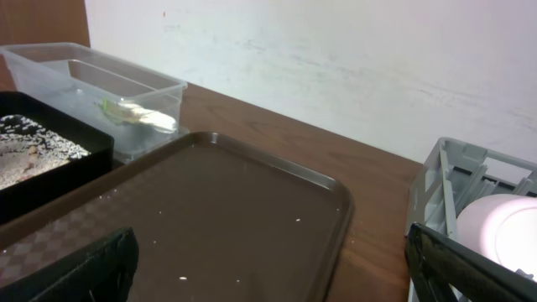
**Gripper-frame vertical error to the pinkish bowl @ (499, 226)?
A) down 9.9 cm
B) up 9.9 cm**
A

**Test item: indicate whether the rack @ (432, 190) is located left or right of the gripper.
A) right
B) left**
A

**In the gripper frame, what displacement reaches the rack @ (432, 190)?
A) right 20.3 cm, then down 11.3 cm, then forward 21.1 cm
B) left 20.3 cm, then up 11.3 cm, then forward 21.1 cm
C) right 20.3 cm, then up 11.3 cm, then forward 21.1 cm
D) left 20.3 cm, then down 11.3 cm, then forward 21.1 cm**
A

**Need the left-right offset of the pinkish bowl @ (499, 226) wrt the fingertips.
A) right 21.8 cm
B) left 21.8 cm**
A

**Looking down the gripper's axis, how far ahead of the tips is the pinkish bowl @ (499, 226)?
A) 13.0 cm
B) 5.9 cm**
A

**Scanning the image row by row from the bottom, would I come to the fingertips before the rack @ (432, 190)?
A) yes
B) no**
A

